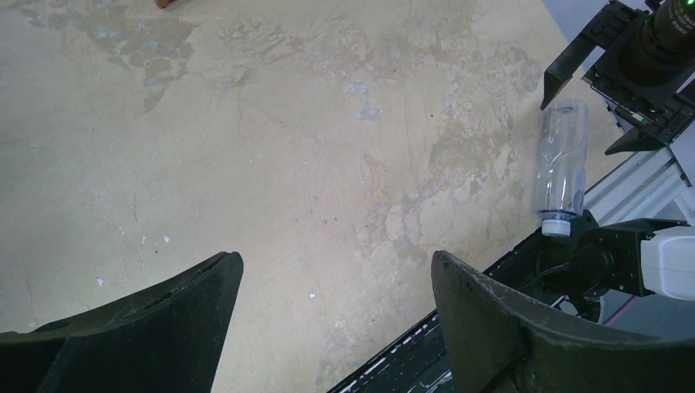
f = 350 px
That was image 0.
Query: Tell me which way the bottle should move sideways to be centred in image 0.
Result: left
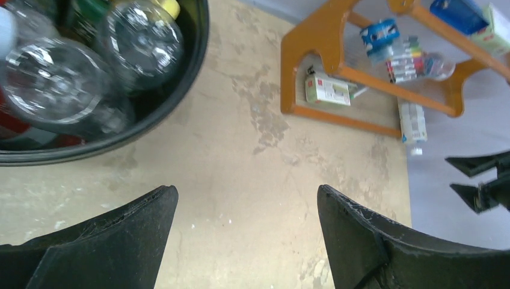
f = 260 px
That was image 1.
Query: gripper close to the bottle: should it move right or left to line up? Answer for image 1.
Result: left
